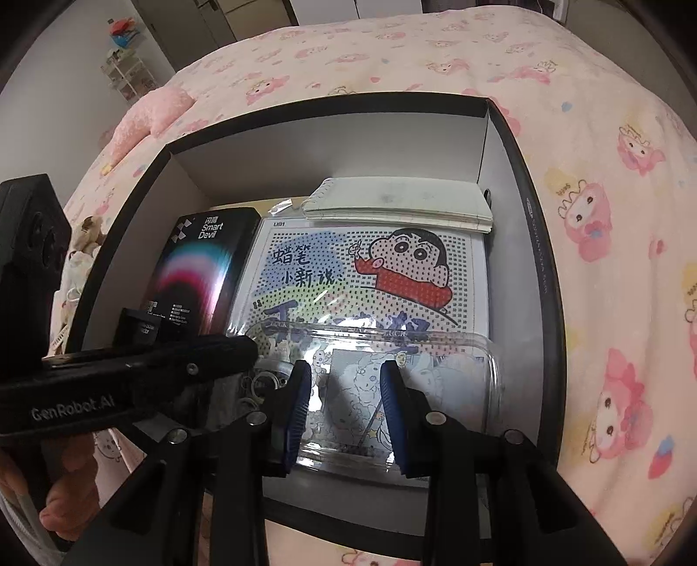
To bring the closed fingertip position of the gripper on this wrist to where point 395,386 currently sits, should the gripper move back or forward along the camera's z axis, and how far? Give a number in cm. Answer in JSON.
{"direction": "back", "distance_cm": 2.8}

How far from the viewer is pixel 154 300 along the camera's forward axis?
0.195 m

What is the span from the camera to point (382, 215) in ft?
0.550

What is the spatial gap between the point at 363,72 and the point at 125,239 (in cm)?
40.0

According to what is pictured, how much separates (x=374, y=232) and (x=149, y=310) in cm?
20.0

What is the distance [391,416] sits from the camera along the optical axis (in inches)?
3.63

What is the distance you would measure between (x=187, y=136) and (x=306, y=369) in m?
0.228

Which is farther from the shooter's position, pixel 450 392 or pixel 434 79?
pixel 434 79

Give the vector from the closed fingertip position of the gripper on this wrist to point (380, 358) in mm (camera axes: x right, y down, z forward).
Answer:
(18, -4, 10)

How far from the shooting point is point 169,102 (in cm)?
40.2

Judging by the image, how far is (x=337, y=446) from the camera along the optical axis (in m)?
0.127

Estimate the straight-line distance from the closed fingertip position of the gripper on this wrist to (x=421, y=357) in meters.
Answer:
0.040

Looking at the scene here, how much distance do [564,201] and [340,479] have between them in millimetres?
256

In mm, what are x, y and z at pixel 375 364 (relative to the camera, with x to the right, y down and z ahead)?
(16, 35, 139)

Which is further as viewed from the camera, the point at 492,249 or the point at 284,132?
the point at 284,132

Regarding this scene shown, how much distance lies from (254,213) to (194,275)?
0.070 m

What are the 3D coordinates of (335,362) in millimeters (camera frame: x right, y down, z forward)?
(-5, 35, 145)

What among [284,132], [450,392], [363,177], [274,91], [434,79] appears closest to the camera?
[450,392]

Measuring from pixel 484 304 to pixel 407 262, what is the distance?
51 millimetres

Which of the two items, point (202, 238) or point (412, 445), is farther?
point (202, 238)

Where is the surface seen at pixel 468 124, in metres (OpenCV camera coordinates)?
(0.084, -0.117, 0.140)

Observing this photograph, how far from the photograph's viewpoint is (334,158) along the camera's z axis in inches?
7.66

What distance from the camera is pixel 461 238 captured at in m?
0.155

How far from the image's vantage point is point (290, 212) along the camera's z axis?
20.2 centimetres

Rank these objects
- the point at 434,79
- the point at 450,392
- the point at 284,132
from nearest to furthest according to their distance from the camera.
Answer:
the point at 450,392 < the point at 284,132 < the point at 434,79

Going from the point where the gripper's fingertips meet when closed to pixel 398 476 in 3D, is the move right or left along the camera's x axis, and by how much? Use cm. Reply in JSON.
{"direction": "right", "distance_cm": 2.7}

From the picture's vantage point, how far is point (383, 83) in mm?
287
